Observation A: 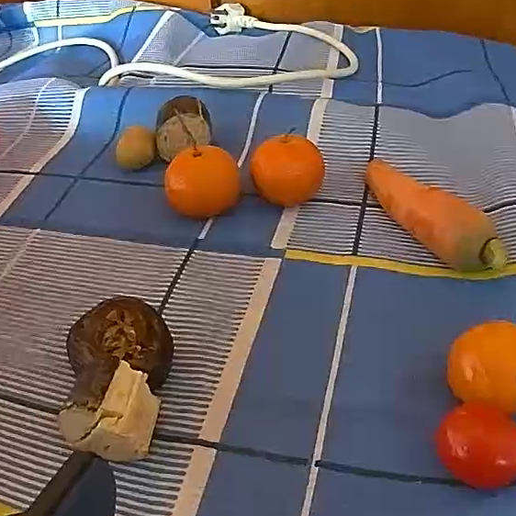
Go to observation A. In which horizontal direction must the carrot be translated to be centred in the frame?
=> left
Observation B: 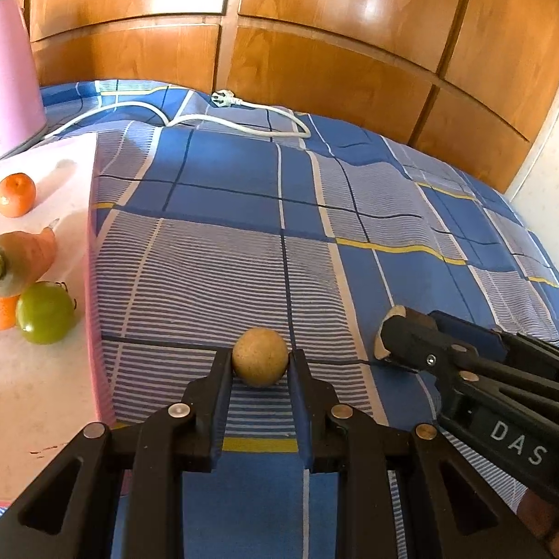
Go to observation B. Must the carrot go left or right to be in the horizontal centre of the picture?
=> right
